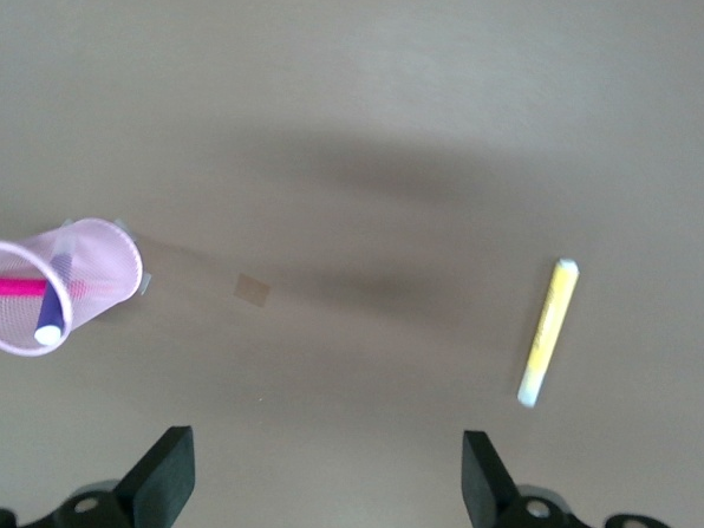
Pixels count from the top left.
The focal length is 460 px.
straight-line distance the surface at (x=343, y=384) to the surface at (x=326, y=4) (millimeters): 318
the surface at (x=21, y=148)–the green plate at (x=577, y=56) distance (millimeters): Not in view.
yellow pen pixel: (x=546, y=332)
